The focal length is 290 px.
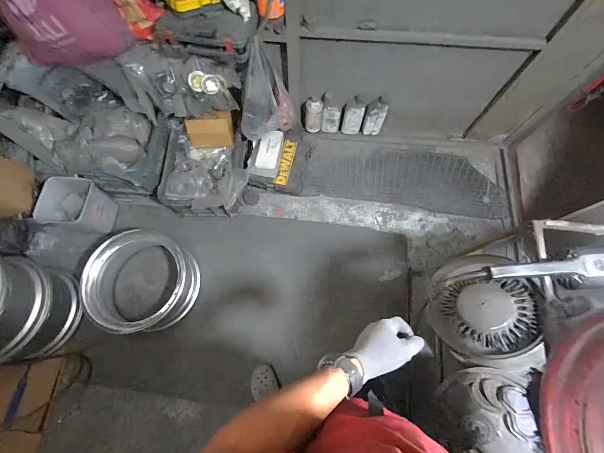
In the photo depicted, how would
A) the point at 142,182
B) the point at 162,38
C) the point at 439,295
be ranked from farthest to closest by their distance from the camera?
the point at 142,182 > the point at 439,295 > the point at 162,38

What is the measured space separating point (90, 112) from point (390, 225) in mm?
1420

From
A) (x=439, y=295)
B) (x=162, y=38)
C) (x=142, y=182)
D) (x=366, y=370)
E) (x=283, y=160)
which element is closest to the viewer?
(x=366, y=370)

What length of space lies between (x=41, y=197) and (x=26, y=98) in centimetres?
37.4

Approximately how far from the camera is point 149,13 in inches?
33.93

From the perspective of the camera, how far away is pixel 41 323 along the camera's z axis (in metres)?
1.093

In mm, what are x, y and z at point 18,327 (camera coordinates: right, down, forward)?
(-1012, 362, 1018)

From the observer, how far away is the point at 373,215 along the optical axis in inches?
54.67

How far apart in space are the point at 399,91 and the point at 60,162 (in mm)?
1510

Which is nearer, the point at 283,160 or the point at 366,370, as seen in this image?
the point at 366,370

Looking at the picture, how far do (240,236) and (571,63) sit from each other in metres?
1.507

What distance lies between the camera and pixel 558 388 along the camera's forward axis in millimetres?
470

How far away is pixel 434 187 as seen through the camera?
1420mm

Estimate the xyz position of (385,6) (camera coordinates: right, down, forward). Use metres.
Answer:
(0.319, -0.842, 1.092)

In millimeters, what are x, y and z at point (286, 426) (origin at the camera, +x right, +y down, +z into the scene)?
(-19, 238, 340)

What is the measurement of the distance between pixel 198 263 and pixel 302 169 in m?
0.668

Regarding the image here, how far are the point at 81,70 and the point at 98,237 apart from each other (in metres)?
0.676

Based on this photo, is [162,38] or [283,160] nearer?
[162,38]

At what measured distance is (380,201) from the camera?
1.421 metres

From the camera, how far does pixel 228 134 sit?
1.327 meters

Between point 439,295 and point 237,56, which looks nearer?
point 237,56

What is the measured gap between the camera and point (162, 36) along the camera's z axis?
903mm

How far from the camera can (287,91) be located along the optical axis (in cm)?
125.9
